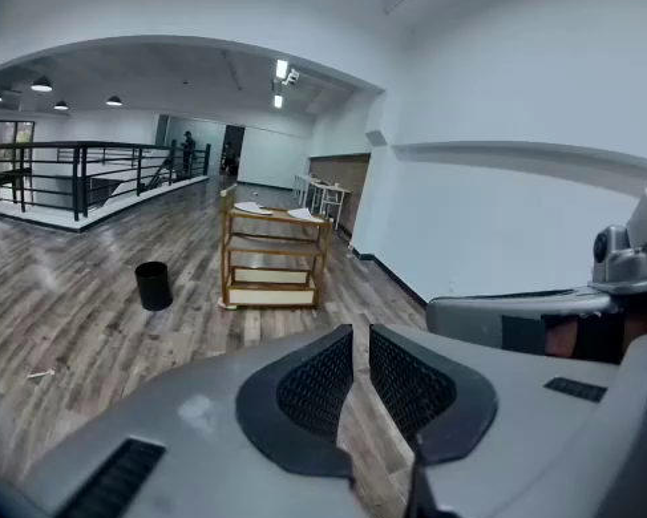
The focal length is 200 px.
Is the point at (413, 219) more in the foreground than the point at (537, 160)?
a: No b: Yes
a
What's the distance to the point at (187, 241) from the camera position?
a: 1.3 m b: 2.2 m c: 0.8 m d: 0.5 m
b
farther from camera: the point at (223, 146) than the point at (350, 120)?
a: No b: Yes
b
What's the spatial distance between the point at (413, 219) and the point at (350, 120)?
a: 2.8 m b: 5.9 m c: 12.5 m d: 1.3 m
a
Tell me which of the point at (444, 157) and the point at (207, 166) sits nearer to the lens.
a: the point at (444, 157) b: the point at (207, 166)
a
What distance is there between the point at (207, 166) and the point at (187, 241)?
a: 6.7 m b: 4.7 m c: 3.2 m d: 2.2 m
b
